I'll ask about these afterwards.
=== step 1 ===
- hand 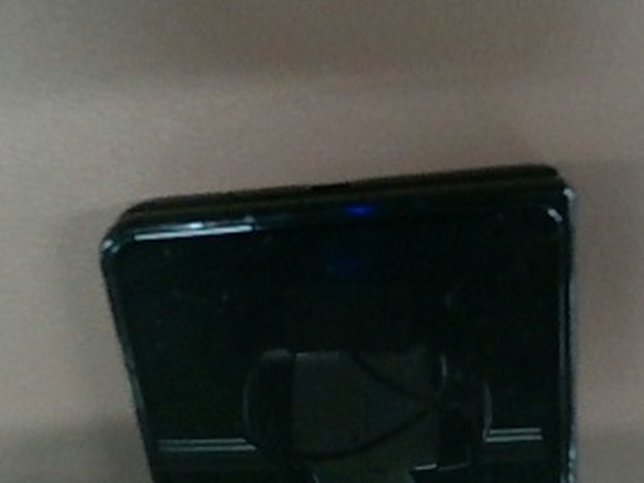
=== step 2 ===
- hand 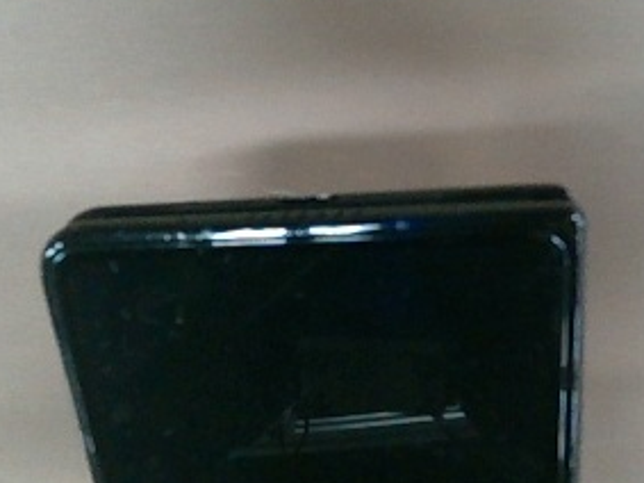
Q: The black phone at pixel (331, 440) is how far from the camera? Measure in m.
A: 0.125 m
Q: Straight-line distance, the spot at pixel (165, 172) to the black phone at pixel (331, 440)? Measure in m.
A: 0.087 m
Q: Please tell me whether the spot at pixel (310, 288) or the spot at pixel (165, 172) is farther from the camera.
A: the spot at pixel (165, 172)
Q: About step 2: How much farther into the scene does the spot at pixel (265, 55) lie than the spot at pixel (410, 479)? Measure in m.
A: 0.055 m
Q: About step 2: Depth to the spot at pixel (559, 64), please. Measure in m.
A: 0.174 m
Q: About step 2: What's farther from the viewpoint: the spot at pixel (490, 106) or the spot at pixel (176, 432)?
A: the spot at pixel (490, 106)
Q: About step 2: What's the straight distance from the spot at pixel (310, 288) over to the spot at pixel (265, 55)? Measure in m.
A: 0.078 m
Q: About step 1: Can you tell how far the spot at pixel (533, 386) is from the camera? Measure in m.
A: 0.139 m
